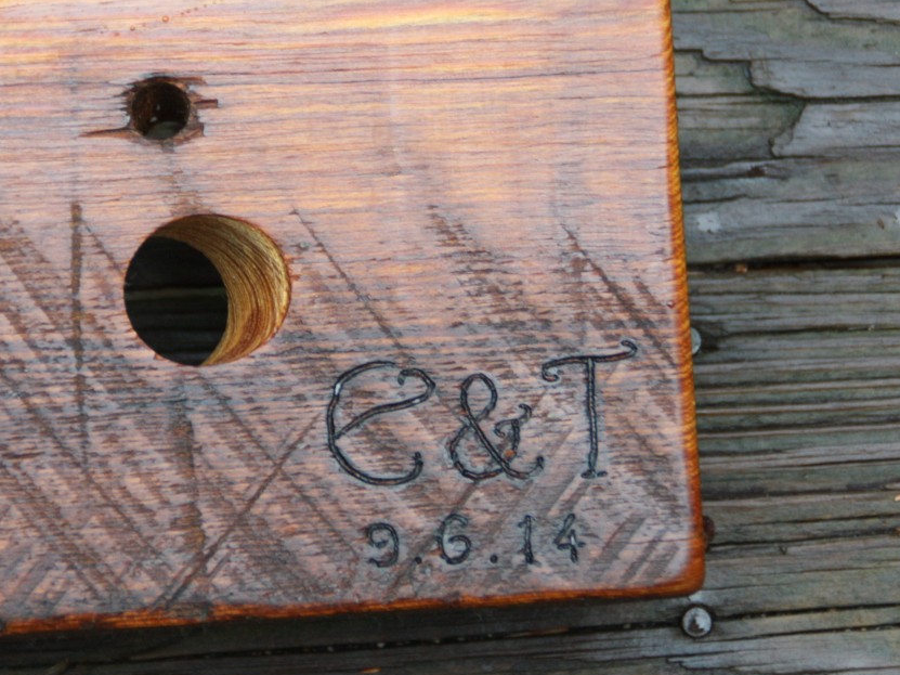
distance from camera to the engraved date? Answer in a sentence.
The depth of the engraved date is 36.2 cm.
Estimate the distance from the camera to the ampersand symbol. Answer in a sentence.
The distance from the camera to the ampersand symbol is 36.2 cm.
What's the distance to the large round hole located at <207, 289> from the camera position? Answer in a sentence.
The depth of the large round hole located at <207, 289> is 41.9 cm.
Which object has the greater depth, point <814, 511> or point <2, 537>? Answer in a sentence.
Between point <814, 511> and point <2, 537>, the greater distance from the camera belongs to point <814, 511>.
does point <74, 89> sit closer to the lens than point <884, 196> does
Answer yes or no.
Yes.
